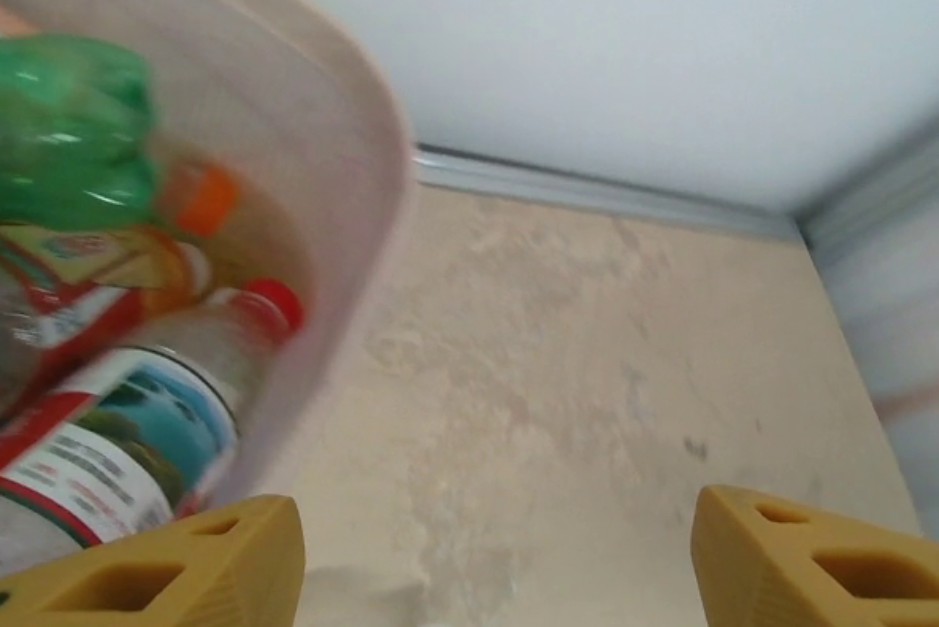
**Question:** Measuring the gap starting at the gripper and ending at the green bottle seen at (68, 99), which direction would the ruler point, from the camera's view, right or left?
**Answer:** Left

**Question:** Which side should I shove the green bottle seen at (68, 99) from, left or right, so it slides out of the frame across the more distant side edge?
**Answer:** Left

